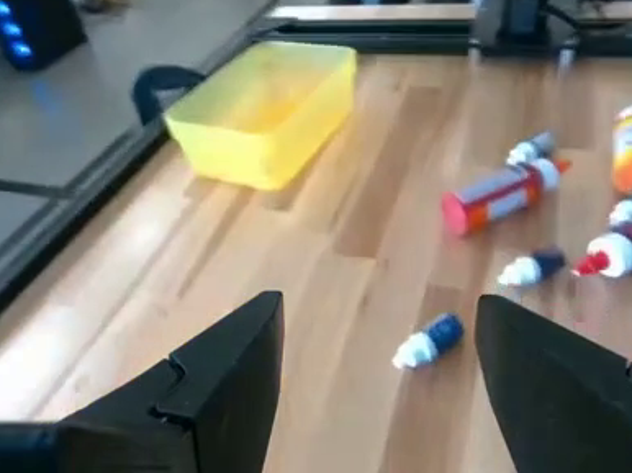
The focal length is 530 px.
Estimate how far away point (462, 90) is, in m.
0.611
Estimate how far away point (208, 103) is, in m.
0.560
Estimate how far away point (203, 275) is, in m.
0.427
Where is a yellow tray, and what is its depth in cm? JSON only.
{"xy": [256, 120], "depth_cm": 61.4}
